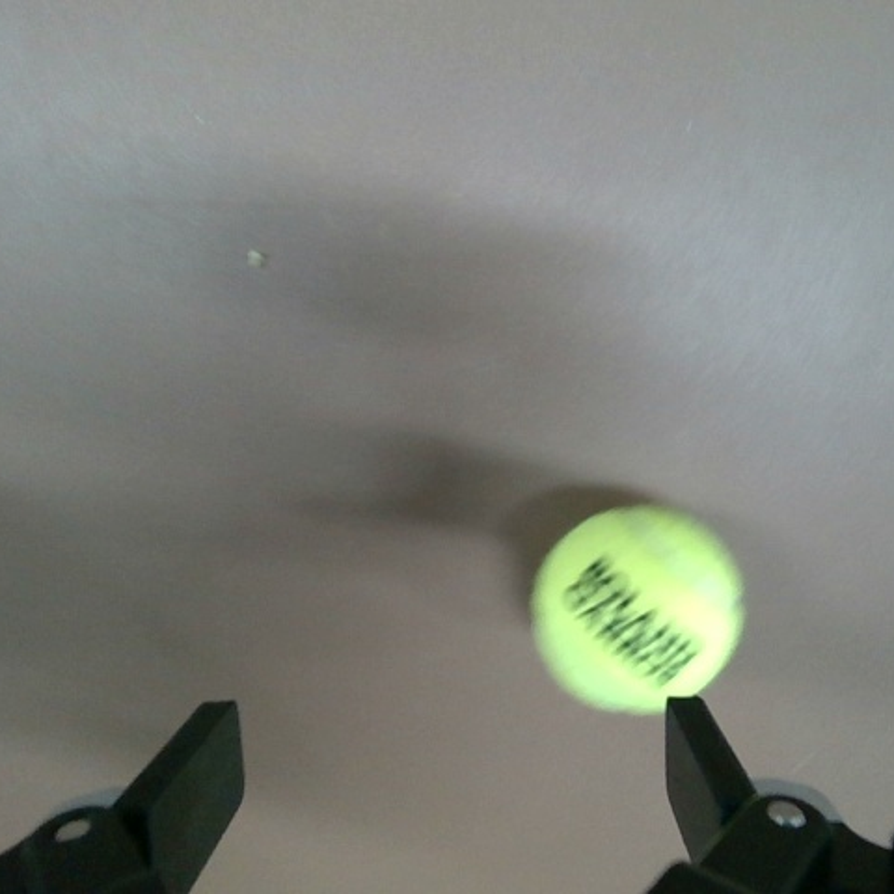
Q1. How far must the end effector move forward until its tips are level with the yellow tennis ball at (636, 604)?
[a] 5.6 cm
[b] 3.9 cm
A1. a

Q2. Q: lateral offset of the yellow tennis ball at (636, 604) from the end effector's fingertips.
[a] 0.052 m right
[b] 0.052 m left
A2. a

